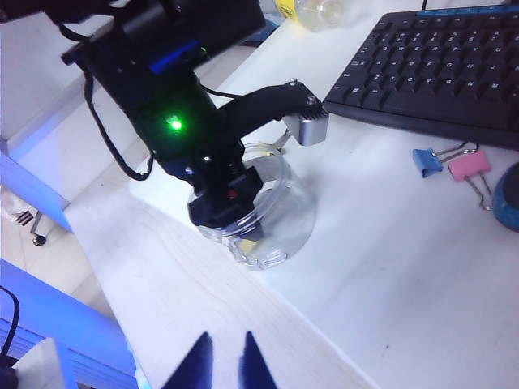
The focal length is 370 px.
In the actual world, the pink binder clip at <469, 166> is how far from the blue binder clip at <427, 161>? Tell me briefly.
Approximately 3.2cm.
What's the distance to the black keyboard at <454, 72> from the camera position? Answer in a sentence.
The black keyboard at <454, 72> sits about 33.0cm away.
